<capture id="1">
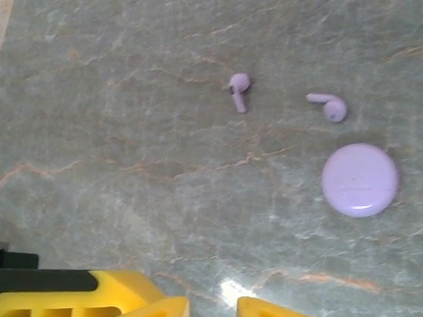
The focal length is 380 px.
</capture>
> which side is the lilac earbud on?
right
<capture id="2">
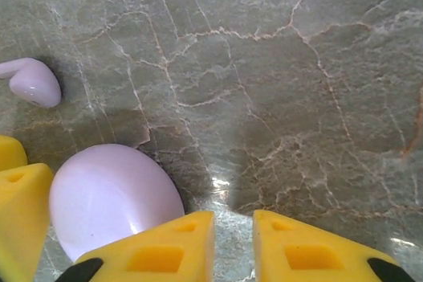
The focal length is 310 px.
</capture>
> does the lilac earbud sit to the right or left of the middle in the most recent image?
left
